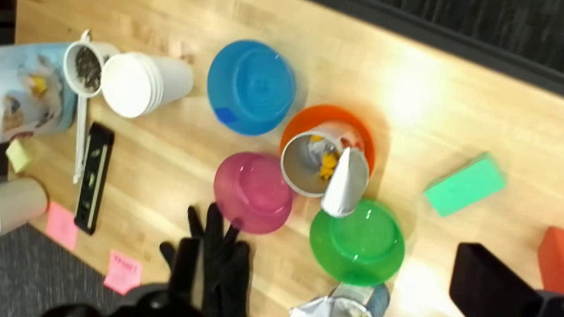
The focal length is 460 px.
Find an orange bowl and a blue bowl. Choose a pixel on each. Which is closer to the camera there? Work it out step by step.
Orange bowl: pixel (329, 115), depth ≈ 54.4 cm
Blue bowl: pixel (251, 86), depth ≈ 61.8 cm
Compare the depths: 54.4 < 61.8
Closer: orange bowl
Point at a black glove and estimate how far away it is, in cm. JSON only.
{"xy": [220, 262], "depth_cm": 69.6}
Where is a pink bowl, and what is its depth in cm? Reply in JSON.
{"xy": [254, 193], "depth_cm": 67.1}
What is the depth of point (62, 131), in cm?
80.7
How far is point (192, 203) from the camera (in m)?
0.732
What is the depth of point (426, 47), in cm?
50.6
